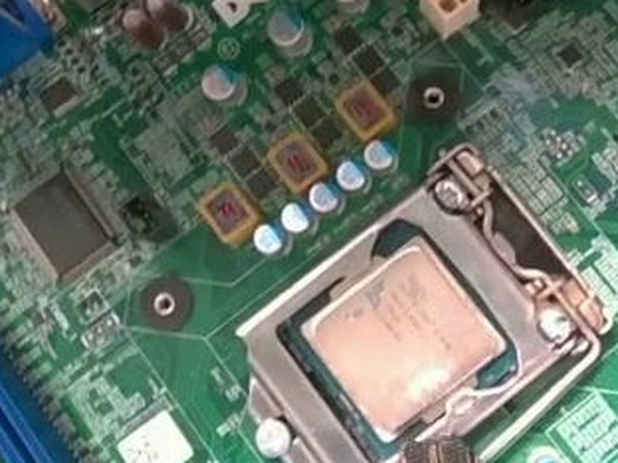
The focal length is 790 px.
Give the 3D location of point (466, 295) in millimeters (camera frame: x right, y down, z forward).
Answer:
(33, 13, 164)

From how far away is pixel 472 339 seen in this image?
0.163 metres

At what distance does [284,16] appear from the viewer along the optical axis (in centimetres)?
17.1

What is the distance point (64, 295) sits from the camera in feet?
0.598

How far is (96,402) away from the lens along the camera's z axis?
180mm

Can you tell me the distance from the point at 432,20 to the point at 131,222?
79mm

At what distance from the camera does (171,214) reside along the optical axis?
180 millimetres

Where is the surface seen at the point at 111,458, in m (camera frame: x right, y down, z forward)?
(-0.042, 0.049, 0.178)

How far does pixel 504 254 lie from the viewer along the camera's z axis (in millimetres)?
167

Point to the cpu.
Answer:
(403, 337)

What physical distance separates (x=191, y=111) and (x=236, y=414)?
6.8 cm

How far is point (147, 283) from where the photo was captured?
180mm

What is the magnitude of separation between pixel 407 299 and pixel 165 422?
59mm

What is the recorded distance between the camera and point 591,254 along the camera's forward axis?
6.54 inches

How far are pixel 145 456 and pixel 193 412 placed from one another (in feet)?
0.045
